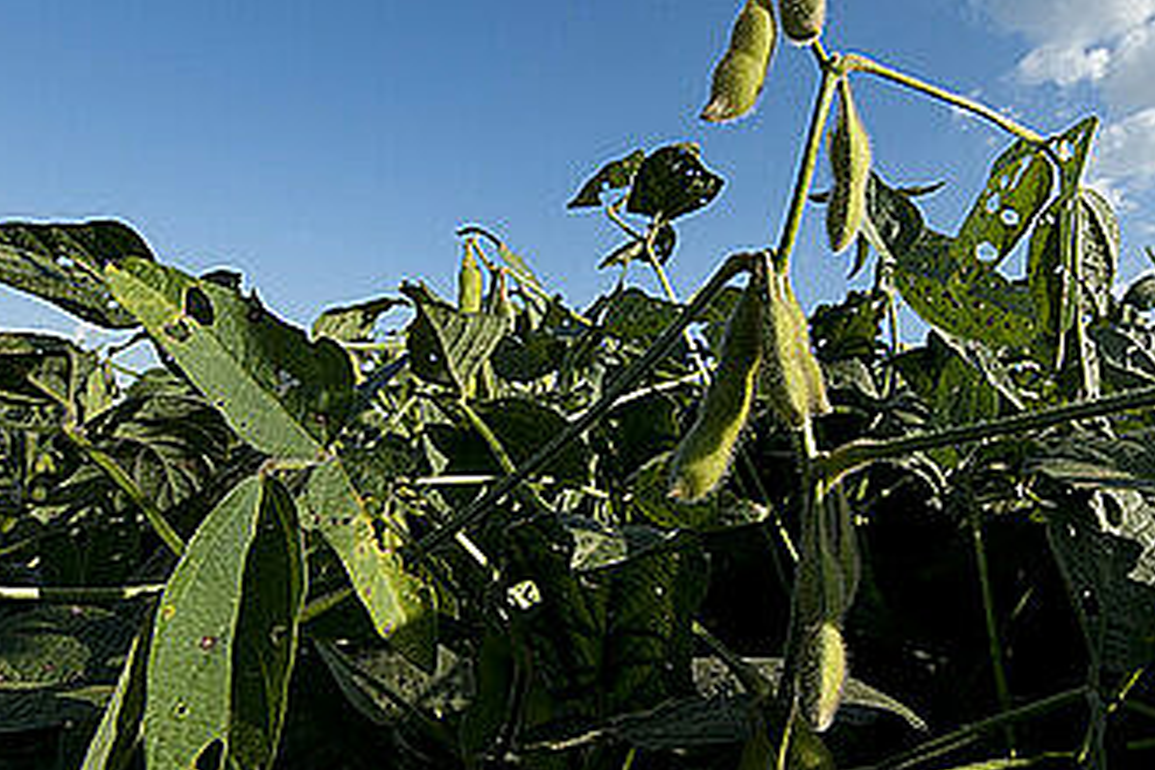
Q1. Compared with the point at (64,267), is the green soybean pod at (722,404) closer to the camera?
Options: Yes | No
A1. Yes

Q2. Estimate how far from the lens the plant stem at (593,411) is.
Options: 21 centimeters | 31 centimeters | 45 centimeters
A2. 31 centimeters

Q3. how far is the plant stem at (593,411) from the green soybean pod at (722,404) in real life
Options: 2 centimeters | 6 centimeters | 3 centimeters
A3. 3 centimeters

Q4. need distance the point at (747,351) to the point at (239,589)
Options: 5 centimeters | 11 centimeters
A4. 11 centimeters

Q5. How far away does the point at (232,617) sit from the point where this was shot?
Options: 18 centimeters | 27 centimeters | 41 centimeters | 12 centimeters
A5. 27 centimeters

